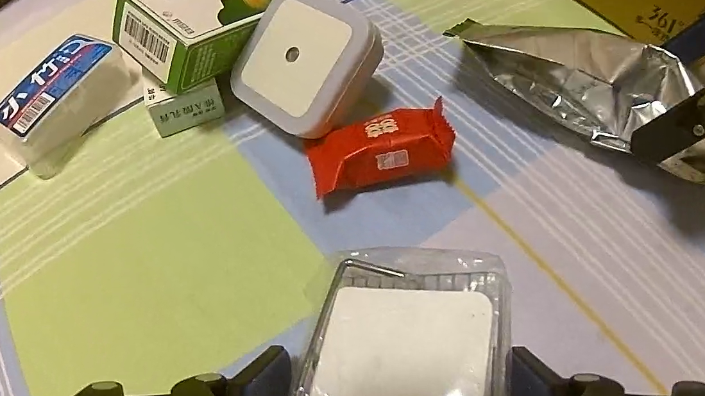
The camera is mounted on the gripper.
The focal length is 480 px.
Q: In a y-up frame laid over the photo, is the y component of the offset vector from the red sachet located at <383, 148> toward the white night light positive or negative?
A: positive
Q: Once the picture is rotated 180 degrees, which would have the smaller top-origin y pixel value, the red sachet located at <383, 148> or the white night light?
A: the red sachet
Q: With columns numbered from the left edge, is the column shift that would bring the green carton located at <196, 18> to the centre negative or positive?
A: positive
